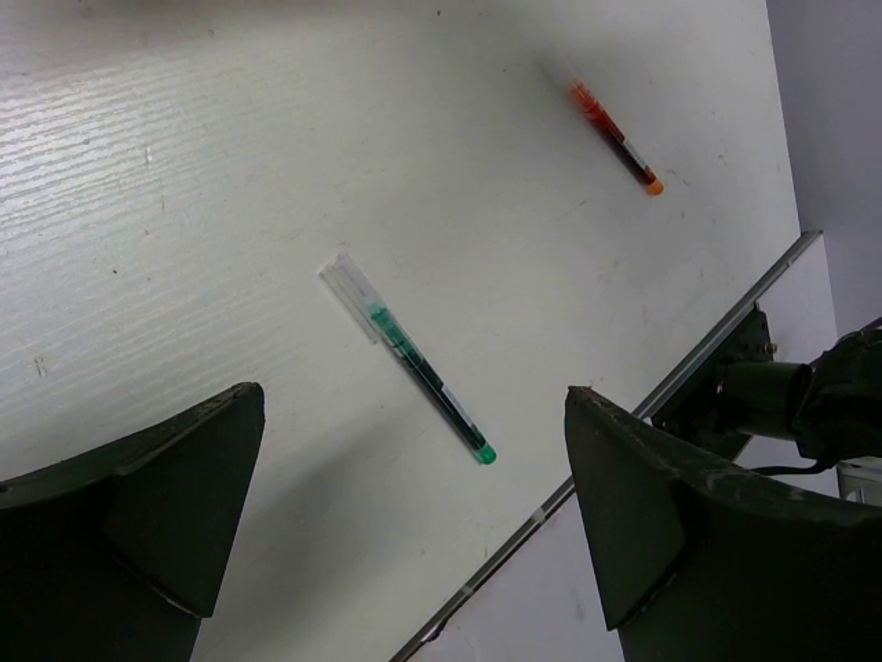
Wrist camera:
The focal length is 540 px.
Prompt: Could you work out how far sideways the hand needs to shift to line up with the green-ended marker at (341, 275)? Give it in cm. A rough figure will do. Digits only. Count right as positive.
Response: -4

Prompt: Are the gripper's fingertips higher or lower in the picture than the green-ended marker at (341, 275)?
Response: lower

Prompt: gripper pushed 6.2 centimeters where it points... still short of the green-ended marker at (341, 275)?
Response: yes

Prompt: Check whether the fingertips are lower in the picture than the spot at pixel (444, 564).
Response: no

